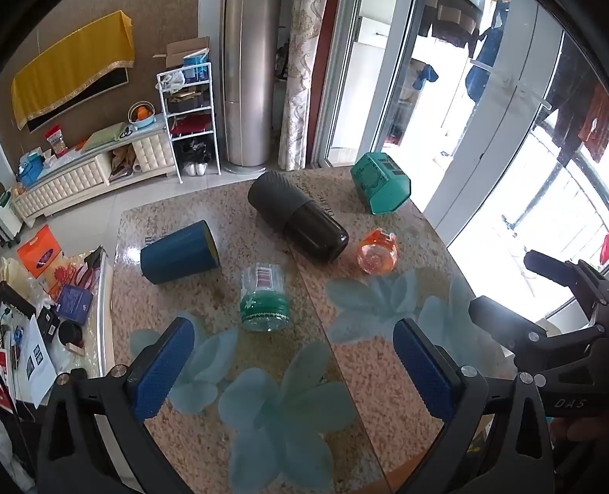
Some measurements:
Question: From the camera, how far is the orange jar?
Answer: 35.6 centimetres.

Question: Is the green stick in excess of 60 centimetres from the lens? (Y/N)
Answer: Not in view.

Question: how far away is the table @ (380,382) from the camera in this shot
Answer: 28.7 centimetres.

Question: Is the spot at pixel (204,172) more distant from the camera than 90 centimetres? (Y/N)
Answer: Y.

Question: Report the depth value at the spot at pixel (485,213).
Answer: 62.9 centimetres.

